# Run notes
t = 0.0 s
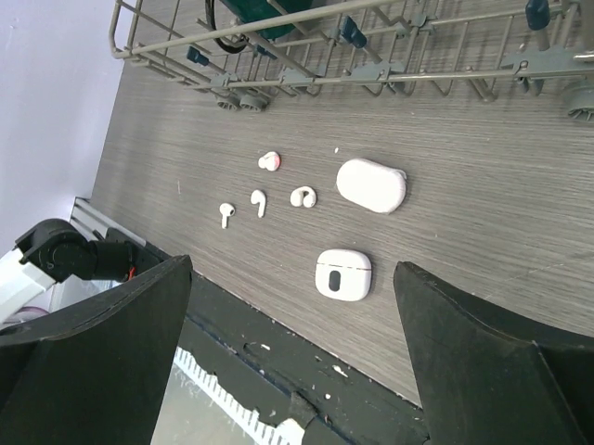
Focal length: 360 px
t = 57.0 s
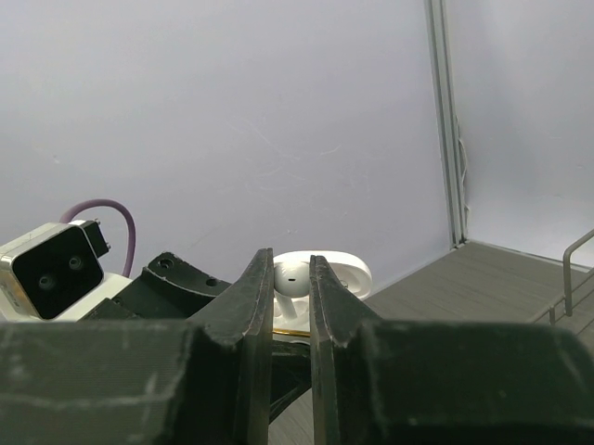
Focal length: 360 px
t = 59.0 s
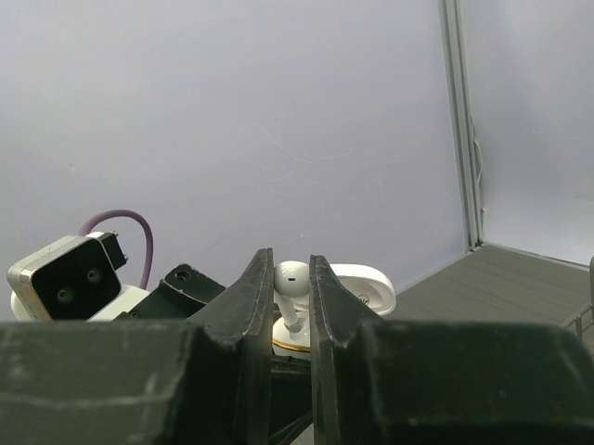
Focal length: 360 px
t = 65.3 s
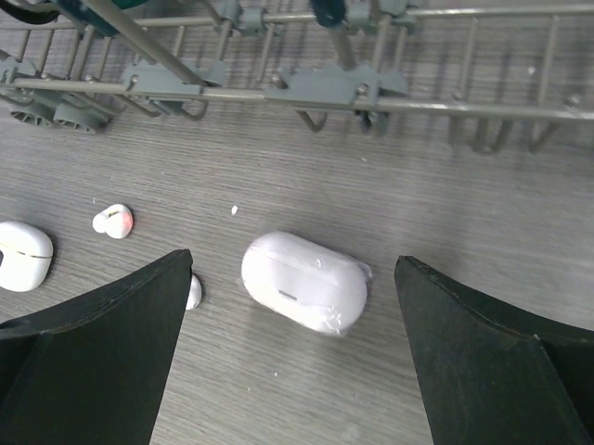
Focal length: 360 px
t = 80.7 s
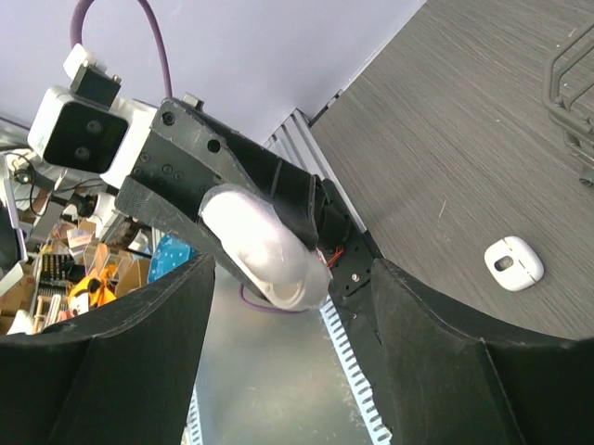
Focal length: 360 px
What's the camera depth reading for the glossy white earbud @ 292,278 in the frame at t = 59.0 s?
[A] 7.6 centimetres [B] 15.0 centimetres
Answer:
B
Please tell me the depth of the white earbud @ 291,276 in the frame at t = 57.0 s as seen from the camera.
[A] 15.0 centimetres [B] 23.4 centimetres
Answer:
A
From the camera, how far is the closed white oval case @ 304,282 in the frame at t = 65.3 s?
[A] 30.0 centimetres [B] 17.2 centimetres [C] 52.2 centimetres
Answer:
B
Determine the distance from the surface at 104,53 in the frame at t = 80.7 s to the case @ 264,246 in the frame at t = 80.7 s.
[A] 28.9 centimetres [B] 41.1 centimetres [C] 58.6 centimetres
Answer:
C
